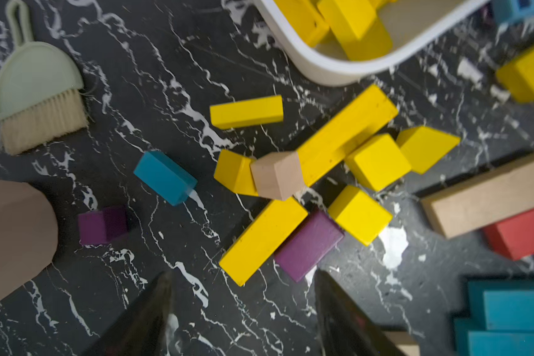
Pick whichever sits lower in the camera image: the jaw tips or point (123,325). Point (123,325).
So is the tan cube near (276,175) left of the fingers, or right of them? Right.
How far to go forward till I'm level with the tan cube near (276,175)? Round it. ~3 in.
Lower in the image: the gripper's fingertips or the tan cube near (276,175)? The gripper's fingertips.
